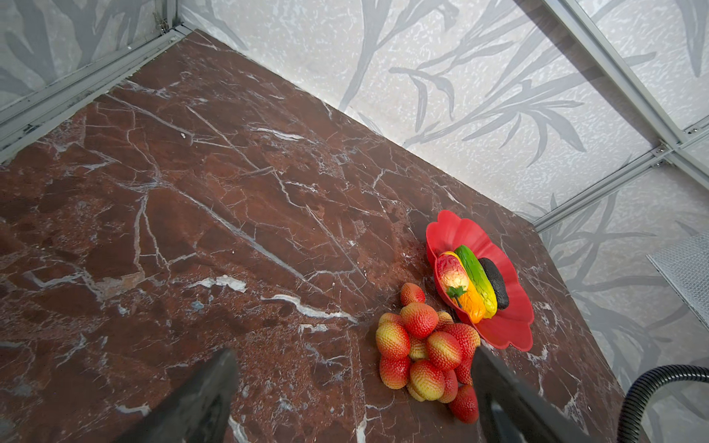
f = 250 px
Operator: Of the spot at [504, 64] and the spot at [175, 86], which has the smaller depth? Tell me briefly.
Robot: Pretty sure it's the spot at [175, 86].
Operator: In this picture, how far from the camera is the spot at [483, 398]? No need to be exact. Tell me briefly.
Robot: Its depth is about 3 inches.
Operator: does the spot at [377, 393] sit further than 5 inches away from the lens
Answer yes or no.
Robot: Yes
Operator: Distance of the spot at [467, 103] from the lens? No need to be exact. Tell me briefly.
Robot: Roughly 25 inches from the viewpoint.
Operator: Out of the spot at [496, 183] and the spot at [161, 116], which one is the farther away? Tell me briefly.
Robot: I'd go with the spot at [496, 183].
